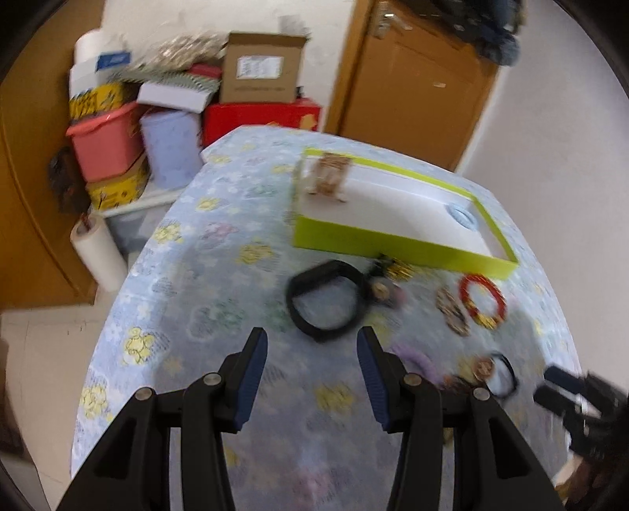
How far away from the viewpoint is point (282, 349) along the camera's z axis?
14.9 centimetres

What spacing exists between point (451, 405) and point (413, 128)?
1.238m

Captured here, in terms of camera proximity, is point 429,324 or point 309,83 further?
point 309,83

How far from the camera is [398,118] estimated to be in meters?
0.894

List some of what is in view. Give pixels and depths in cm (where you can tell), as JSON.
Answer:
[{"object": "lime-green tray", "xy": [393, 244], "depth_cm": 20.1}, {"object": "red bead bracelet", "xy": [482, 301]}, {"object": "black band", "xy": [326, 301]}]

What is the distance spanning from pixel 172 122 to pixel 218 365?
67.3 centimetres

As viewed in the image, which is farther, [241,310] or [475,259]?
[475,259]

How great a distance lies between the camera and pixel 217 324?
15.1cm

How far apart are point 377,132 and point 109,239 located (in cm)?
114.6

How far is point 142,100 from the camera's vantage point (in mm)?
408

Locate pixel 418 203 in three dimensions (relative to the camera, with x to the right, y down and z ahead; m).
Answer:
(0.148, -0.093, 0.303)

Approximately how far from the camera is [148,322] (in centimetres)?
13.9

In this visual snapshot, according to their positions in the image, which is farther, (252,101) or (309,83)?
(309,83)

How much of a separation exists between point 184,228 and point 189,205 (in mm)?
37

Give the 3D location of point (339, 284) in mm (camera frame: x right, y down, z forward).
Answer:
(23, 12, 191)

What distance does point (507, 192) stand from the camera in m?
0.962

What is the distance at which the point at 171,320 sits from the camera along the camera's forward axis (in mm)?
144

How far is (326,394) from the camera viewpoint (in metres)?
0.135
